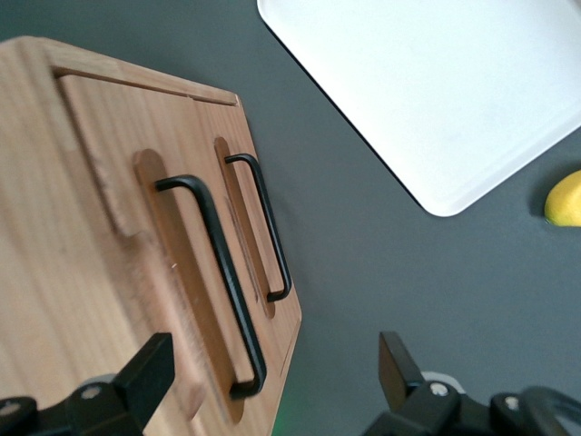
> Which is at a greater distance from the camera, the spot at pixel <39, 361> or the spot at pixel <546, 143>? Answer in a sentence.
From the camera's viewpoint, the farther of the spot at pixel <39, 361> and the spot at pixel <546, 143> is the spot at pixel <546, 143>.
> Estimate the true distance between the spot at pixel <238, 53> and the spot at pixel <462, 114>. Answer in centimeters. Answer in a sentence.
A string stretched from the spot at pixel <238, 53> to the spot at pixel <462, 114> would measure 29.7 cm.
> How far does the spot at pixel <319, 138> lie from the point of view of this shot (centimeters)? Answer in a sentence.
The camera sees the spot at pixel <319, 138> at a depth of 46.8 cm.
> Now find how far the spot at pixel <546, 143> is from the spot at pixel <497, 188>. Answer in centimeters. Answer in a sentence.
In the real scene, the spot at pixel <497, 188> and the spot at pixel <546, 143> are separated by 7.4 cm, point to point.
> Please tell me the depth of the spot at pixel <462, 114> as seen from the camera. Answer in centimeters. Answer in a sentence.
The camera is separated from the spot at pixel <462, 114> by 42.9 cm.
